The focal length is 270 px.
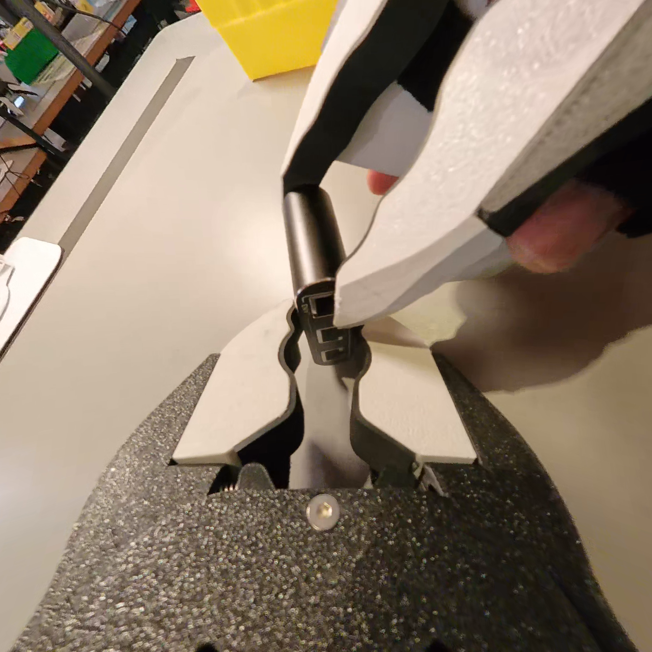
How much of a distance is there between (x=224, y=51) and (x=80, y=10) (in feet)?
6.230

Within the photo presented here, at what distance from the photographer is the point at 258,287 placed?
0.203 meters

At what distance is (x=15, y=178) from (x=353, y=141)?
167.7cm

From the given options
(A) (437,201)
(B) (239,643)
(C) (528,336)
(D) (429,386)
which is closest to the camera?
(B) (239,643)

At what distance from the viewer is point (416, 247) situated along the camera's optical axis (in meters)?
0.064

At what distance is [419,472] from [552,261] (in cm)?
5.8

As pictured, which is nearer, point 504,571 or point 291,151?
point 504,571

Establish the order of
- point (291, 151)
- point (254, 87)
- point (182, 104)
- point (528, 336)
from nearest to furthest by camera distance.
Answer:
point (291, 151) → point (528, 336) → point (254, 87) → point (182, 104)

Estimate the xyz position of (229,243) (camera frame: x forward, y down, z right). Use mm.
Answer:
(232, -70, -82)

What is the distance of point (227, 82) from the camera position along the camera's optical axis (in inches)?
13.24

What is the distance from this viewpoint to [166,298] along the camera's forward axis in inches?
9.34

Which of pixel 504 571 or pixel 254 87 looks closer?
pixel 504 571

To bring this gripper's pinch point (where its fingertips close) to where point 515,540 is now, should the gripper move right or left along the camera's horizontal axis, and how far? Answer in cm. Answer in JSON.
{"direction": "right", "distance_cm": 3.5}

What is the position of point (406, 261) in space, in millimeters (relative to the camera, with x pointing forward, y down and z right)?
(66, -16, 20)

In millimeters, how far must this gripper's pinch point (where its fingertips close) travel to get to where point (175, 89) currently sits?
460

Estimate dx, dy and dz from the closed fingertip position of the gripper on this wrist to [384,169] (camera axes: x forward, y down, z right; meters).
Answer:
(-0.026, -0.057, 0.026)

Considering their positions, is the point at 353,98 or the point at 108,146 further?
the point at 108,146

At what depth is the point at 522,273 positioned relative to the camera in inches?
5.48

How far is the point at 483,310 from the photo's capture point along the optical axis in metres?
0.140

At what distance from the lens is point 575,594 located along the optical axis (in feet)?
0.143

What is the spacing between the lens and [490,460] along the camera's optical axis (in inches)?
2.44

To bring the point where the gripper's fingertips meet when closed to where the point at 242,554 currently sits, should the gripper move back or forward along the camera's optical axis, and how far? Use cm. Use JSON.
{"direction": "back", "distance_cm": 9.9}

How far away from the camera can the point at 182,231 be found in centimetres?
26.4

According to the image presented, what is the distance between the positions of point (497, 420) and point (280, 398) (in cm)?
5.8

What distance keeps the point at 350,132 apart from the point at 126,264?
280 mm

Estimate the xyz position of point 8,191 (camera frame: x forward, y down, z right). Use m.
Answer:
(1.079, -0.530, -1.250)

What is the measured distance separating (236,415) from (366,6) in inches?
4.67
